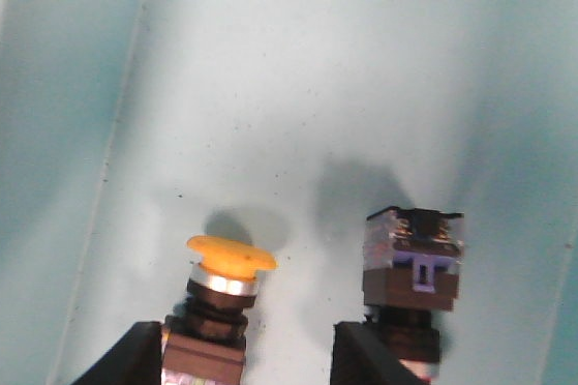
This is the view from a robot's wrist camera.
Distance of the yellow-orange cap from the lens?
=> Approx. 0.198 m.
